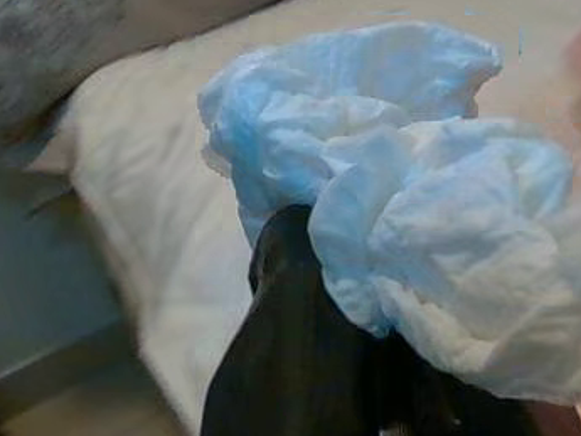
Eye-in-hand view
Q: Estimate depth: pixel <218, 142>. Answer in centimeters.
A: Roughly 10.4 centimeters.
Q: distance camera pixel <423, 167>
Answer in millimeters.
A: Looks like 74 millimeters.
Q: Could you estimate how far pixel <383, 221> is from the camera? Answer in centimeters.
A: That's 6.8 centimeters.
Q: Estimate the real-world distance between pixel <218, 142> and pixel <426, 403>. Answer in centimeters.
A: Close to 5.4 centimeters.
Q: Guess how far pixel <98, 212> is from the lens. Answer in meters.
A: Roughly 0.653 meters.
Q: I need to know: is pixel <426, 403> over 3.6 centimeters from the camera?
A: Yes.
